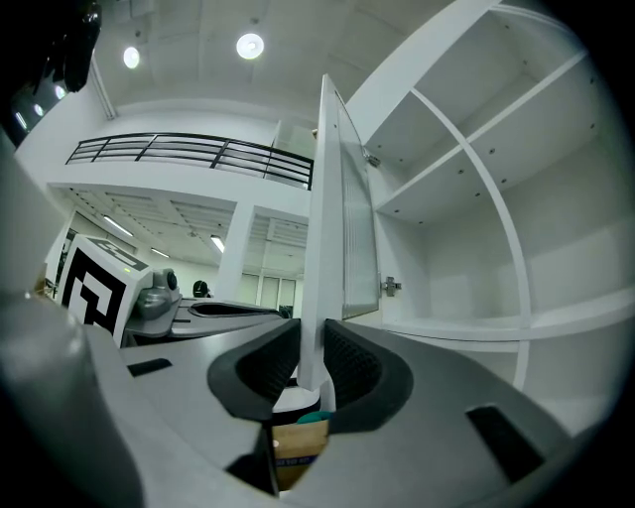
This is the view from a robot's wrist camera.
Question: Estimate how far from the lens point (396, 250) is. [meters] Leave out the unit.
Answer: 0.393

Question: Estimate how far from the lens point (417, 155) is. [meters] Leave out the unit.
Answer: 0.493

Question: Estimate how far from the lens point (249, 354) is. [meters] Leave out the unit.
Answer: 0.060

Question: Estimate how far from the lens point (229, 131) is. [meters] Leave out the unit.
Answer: 2.263

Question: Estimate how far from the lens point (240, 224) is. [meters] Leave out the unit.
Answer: 1.602

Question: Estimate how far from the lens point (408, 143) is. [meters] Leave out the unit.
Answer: 0.456

